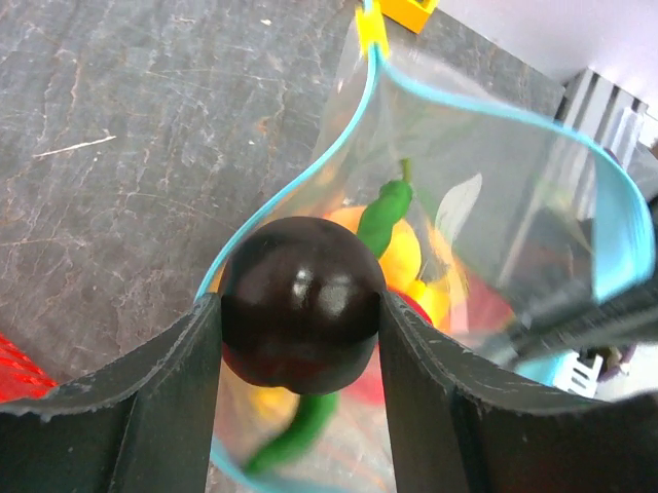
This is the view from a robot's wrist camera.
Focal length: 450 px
Q: What is the distance between the camera and pixel [599, 114]? (Unit: cm) Return JSON.
A: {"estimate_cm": 53.7}
Q: Estimate depth: pixel [53, 333]. (Unit: cm) Return JSON.
A: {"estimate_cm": 33.2}
Q: Estimate the distance from the camera to pixel [577, 23]. (Unit: cm) Return JSON.
A: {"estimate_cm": 51.6}
